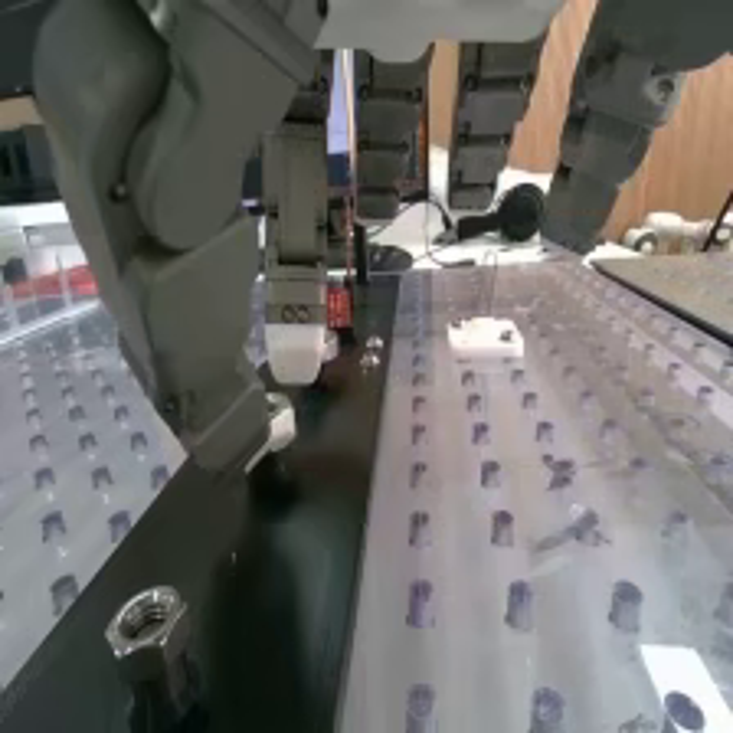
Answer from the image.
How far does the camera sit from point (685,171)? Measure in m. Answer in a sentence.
The z-distance from the camera to point (685,171) is 2.41 metres.
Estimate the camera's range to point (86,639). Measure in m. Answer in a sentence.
The distance between the lens and point (86,639) is 0.10 metres.
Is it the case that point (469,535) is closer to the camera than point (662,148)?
yes
